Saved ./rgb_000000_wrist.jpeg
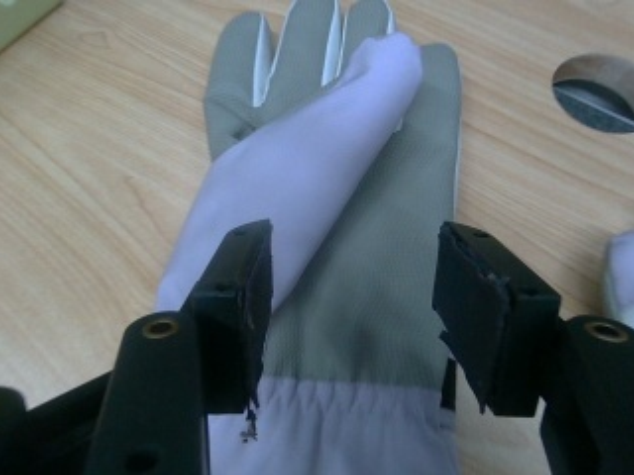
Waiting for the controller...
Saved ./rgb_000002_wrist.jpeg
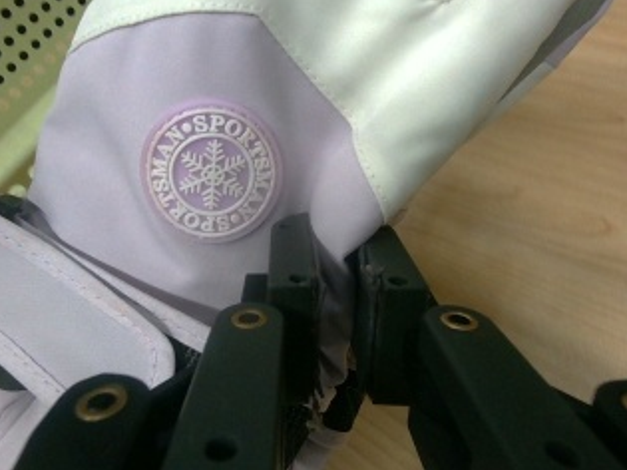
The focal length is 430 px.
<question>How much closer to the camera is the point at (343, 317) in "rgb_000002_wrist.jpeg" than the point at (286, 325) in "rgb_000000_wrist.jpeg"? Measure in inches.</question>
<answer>1.6</answer>
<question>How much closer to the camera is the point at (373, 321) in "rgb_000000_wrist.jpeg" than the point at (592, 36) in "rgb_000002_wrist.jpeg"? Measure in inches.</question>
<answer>5.1</answer>
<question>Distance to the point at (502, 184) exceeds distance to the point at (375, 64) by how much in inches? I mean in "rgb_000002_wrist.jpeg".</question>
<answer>5.9</answer>
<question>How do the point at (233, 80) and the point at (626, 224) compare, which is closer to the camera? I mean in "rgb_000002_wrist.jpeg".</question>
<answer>point at (233, 80)</answer>
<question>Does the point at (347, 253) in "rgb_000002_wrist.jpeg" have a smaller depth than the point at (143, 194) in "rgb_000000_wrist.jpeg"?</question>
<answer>yes</answer>
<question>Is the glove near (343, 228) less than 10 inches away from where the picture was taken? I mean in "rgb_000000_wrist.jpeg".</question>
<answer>yes</answer>
